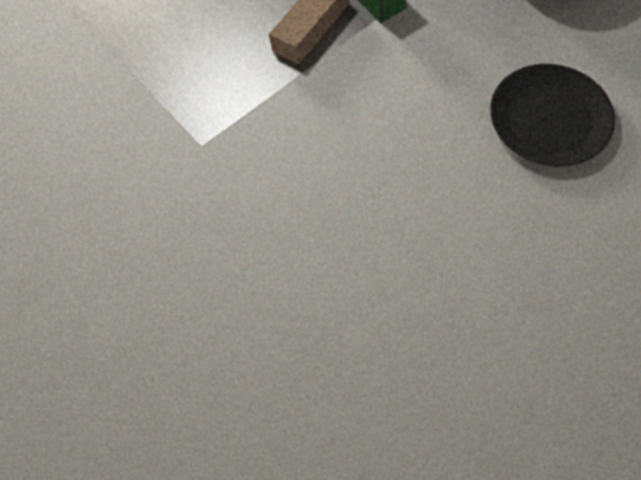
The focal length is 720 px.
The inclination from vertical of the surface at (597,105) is 64 degrees.
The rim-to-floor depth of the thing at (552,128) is 1.0 cm.
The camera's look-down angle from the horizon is 65 degrees.
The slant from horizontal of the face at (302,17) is 0 degrees.
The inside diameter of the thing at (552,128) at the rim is 14.2 cm.
